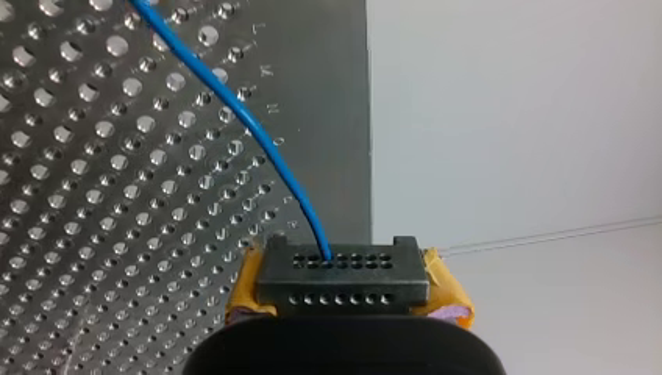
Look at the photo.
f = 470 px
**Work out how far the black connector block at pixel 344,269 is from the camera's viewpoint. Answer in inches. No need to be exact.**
The depth is 4 in.

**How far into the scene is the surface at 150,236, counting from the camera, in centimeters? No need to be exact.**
Somewhere near 28 cm.

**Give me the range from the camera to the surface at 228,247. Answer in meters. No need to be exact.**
Estimated at 0.29 m.

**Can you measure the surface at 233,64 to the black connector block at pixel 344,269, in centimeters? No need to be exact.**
Just about 14 cm.

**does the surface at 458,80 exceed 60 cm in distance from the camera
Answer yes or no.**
yes

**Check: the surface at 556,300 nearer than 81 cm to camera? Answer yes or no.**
no

